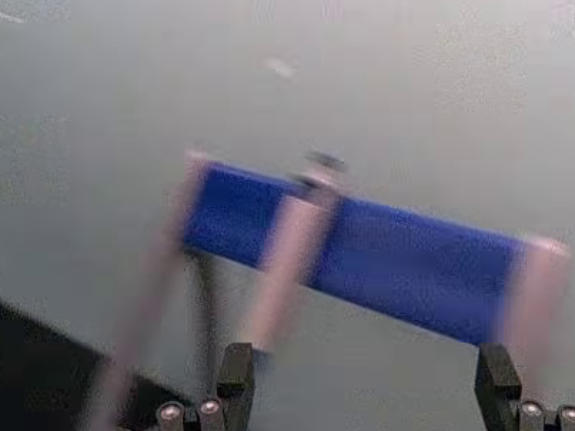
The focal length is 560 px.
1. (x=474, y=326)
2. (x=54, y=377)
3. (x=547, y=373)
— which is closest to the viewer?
(x=474, y=326)

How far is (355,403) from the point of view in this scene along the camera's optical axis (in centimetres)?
52.1

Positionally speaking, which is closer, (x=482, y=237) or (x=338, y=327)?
(x=482, y=237)

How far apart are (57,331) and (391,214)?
0.53m

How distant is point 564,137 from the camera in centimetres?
41.1

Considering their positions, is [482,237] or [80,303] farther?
[80,303]

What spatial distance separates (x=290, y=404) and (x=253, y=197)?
0.772 ft

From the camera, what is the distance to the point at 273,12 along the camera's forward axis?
0.55 metres

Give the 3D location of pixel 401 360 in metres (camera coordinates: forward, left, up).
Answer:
(0.496, -0.101, -0.127)

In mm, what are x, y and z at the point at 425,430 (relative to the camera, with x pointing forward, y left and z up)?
(487, -121, -186)

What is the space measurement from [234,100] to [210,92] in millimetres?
34

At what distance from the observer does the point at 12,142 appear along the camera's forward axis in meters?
0.78

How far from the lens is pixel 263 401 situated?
0.57 m

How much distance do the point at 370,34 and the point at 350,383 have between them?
31.9 cm

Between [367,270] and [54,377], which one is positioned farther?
[54,377]

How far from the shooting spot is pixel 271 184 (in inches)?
16.87

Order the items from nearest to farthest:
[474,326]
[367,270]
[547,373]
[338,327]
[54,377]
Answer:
1. [474,326]
2. [367,270]
3. [547,373]
4. [338,327]
5. [54,377]

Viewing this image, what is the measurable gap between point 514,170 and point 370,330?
19.1 centimetres

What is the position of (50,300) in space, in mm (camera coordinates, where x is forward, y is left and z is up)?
(757, 301, -108)

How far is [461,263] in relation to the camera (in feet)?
1.12

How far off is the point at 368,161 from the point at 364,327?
150mm

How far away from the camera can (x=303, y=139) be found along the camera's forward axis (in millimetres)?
540

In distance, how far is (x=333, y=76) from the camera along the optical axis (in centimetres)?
51.8
